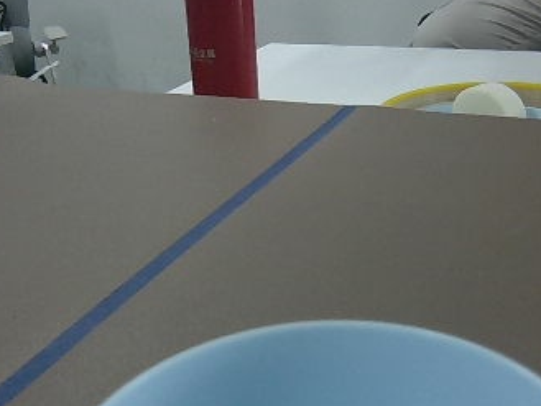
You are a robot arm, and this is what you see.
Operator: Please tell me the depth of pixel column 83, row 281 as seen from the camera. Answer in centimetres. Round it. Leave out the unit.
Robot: 34
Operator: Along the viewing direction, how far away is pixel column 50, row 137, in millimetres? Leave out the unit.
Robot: 544
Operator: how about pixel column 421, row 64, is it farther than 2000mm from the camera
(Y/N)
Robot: N
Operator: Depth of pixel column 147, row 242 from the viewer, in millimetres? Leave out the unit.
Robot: 376
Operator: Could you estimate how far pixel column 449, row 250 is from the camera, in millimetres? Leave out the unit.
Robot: 347
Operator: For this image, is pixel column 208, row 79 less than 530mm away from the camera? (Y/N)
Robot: N
